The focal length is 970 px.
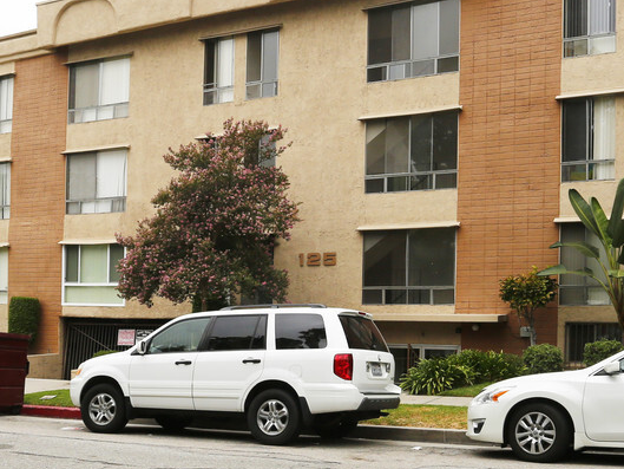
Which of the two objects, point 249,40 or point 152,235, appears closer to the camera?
point 152,235

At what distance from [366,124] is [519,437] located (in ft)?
44.8

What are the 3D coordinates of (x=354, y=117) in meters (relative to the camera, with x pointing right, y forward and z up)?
(1.05, 23.55, 2.85)

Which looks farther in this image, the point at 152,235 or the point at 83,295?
the point at 83,295

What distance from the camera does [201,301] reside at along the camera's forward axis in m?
21.9

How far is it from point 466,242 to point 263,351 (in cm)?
966

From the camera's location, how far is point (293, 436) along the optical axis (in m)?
12.6

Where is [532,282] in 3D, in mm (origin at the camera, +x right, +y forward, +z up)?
(4547, 19677, -1001)

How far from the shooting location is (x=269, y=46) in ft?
84.1

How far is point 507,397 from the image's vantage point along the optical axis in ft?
35.5

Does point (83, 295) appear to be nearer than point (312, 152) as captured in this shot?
No

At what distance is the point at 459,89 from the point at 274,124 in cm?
537

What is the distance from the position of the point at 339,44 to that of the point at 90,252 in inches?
396

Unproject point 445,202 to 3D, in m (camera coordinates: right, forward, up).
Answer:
(3.05, 21.98, 0.73)

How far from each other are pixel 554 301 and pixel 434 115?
5.28m

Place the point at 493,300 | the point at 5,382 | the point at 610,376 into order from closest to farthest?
the point at 610,376
the point at 5,382
the point at 493,300

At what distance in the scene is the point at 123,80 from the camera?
2875cm

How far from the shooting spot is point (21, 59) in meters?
31.4

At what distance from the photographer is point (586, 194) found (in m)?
20.1

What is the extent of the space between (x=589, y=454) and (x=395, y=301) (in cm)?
1172

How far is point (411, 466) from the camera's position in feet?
34.7

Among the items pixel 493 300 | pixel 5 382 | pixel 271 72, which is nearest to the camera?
pixel 5 382

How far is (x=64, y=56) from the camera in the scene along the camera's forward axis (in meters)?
30.2
